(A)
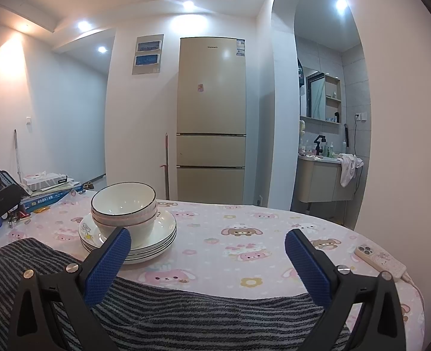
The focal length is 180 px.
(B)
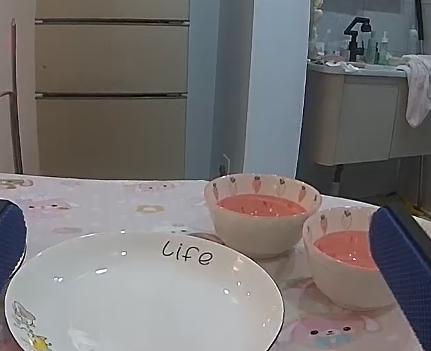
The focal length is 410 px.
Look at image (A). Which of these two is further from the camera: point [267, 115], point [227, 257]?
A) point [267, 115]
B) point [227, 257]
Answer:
A) point [267, 115]
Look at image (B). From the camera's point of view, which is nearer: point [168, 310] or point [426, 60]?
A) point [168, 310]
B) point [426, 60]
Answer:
A) point [168, 310]
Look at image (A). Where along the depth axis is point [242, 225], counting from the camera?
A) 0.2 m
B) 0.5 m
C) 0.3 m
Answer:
B) 0.5 m
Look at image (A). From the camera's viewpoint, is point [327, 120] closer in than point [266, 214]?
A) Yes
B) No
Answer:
B) No
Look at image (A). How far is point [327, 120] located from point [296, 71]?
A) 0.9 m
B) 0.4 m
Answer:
A) 0.9 m
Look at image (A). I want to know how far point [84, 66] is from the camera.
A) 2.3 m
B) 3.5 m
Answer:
A) 2.3 m
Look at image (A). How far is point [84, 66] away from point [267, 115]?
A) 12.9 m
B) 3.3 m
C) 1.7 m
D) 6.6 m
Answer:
B) 3.3 m
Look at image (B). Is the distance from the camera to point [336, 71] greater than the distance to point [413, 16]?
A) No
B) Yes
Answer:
A) No
